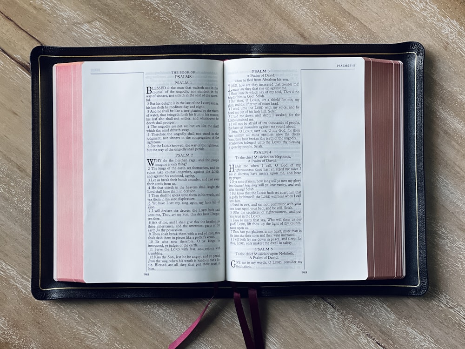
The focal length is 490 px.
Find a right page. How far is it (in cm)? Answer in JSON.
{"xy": [297, 171], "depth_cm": 44.6}
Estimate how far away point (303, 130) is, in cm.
44.7
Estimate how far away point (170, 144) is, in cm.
44.3
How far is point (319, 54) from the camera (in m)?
0.455
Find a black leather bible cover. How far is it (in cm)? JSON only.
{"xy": [226, 53], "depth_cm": 45.6}
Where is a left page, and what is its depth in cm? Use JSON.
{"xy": [152, 171], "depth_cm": 44.6}
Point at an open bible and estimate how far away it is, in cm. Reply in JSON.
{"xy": [229, 171], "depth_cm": 44.8}
